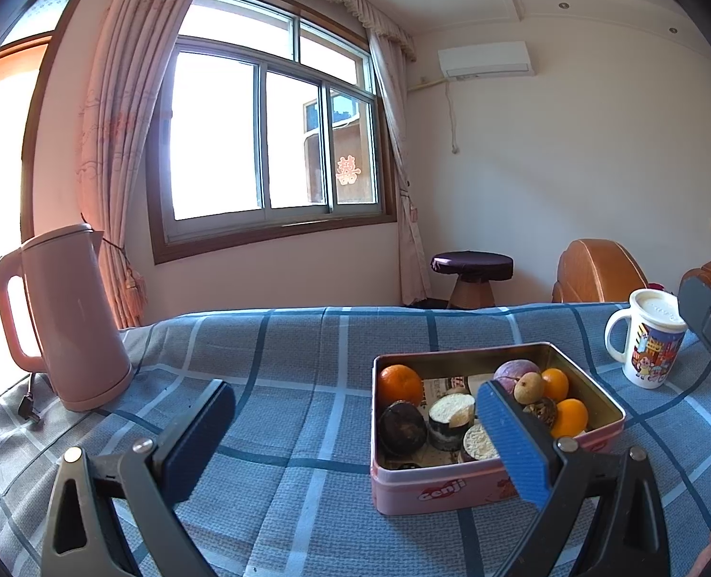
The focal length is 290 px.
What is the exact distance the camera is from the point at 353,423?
0.813ft

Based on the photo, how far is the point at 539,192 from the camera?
188.5 cm

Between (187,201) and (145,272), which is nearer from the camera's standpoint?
(145,272)

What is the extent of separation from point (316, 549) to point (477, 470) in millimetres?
109

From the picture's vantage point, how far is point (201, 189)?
1136 millimetres

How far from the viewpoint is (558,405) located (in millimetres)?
190

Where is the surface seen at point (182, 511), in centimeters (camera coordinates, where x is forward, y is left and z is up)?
(13.6, 12.5, -16.0)

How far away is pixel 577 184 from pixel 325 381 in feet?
7.88

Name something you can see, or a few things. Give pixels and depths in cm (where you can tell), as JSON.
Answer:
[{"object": "fruits", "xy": [528, 388], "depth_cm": 19.1}, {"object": "blue checked cloth", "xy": [292, 355], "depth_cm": 33.0}, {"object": "kettle", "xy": [63, 316]}, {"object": "pink tin", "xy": [458, 491], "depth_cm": 13.9}, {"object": "mug", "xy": [647, 339]}]

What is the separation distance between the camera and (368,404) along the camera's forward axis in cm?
27.7

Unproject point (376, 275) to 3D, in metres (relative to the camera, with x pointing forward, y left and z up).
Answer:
(2.191, -0.161, 0.097)

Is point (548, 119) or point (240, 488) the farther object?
point (548, 119)

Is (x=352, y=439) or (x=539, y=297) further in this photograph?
(x=539, y=297)

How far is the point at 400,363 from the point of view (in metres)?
0.28

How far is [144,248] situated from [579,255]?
1.91 meters

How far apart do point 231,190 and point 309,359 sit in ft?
4.02

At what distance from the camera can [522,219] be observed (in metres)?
2.03

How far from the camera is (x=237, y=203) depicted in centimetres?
131.1
